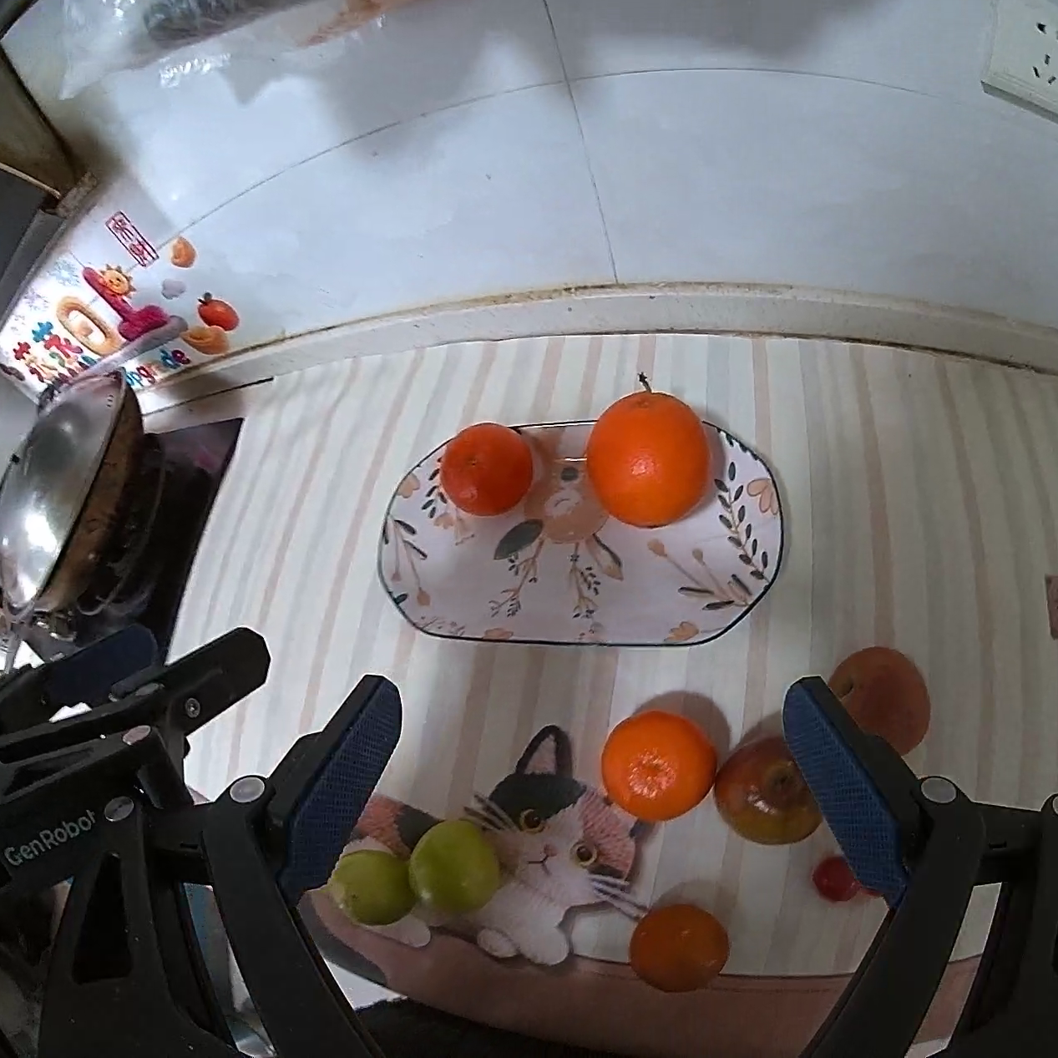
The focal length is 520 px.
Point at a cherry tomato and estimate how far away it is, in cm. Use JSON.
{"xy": [837, 879], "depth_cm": 22.9}
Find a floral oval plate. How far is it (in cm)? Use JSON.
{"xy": [636, 591], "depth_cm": 33.2}
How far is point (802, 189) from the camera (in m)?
0.277
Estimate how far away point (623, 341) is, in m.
0.427
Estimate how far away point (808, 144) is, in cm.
24.1
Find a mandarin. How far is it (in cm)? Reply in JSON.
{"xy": [486, 470], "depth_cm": 33.4}
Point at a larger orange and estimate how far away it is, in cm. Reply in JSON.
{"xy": [650, 462], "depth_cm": 28.7}
